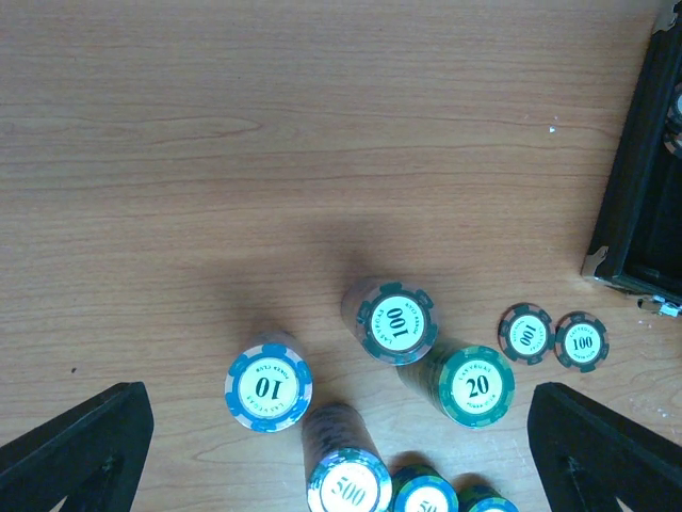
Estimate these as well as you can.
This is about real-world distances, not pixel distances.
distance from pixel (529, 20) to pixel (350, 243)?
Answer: 20.4 cm
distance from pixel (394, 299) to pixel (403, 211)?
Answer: 9.0 cm
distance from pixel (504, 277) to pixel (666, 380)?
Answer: 13.8 cm
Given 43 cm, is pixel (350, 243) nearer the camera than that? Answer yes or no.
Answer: Yes
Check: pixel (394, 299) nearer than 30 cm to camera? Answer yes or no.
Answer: Yes
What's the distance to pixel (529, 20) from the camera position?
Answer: 29.1 cm
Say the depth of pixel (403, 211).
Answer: 27.2 cm
